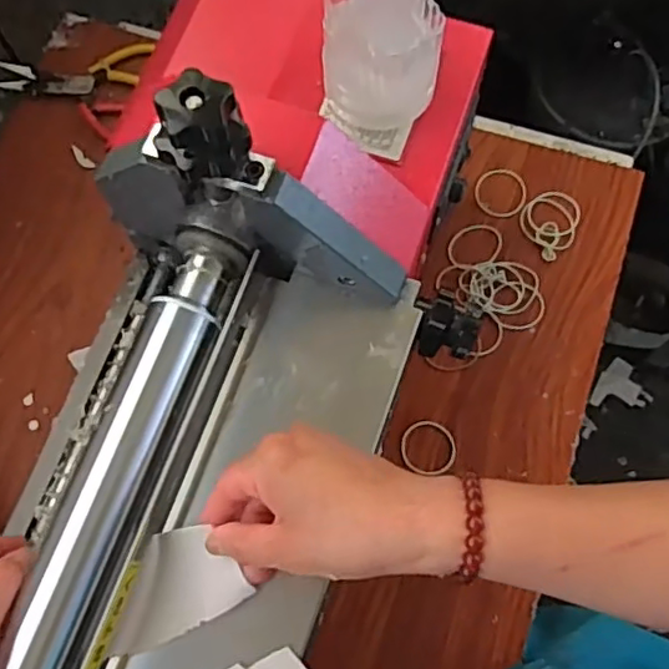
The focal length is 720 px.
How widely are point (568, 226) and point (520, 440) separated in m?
0.208

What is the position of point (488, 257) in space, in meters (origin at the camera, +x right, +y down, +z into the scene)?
(0.142, -0.068, 0.669)

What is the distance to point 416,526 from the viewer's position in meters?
0.321

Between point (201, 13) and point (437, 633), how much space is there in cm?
50.2

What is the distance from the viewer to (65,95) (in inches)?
28.39

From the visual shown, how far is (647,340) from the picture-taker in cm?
133.4

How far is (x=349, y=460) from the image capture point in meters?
0.339

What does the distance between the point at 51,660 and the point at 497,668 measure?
349mm

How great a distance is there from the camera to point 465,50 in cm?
51.7

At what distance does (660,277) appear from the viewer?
1.373 metres

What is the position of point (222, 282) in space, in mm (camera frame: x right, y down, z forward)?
(-67, -29, 429)

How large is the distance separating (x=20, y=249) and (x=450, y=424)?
1.417 feet

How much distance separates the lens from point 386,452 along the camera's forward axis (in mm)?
615

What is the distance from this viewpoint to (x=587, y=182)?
69.2 cm

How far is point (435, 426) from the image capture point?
0.622m

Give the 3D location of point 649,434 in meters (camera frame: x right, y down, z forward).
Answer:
(0.578, 0.189, 1.320)
